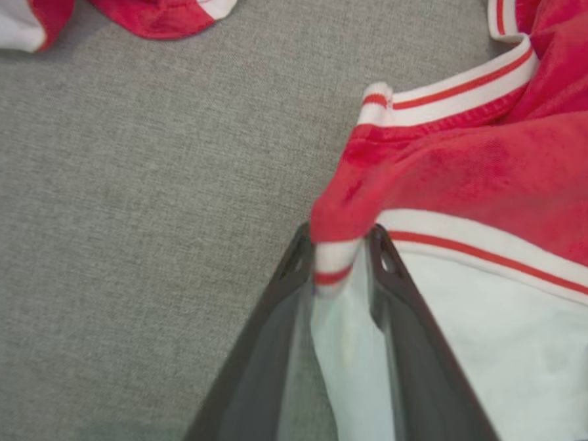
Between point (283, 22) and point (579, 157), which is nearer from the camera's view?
point (579, 157)

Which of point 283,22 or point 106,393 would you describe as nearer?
point 106,393

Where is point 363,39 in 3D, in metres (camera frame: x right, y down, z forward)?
(0.033, -0.085, 0.146)

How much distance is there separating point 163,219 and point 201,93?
55 millimetres

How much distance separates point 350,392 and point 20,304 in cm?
12.6

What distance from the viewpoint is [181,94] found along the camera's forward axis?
13.8 centimetres

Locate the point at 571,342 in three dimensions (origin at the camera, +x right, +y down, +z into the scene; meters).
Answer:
(0.118, 0.052, 0.122)

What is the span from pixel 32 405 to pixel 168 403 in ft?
0.163

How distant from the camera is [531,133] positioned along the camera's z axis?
0.100 m

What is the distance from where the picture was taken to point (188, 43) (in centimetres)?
14.2

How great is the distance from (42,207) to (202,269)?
65 mm

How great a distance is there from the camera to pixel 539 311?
123 millimetres

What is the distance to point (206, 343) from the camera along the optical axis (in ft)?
0.412

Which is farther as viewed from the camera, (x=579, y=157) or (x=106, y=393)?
(x=106, y=393)

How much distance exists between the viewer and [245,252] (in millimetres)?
129

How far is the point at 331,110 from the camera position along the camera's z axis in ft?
0.455

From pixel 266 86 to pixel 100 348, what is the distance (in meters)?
0.122

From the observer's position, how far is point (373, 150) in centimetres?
11.7

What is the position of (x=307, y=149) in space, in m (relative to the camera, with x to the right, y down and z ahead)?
(0.006, -0.030, 0.135)

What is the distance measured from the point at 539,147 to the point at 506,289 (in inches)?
2.34

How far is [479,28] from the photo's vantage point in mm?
150
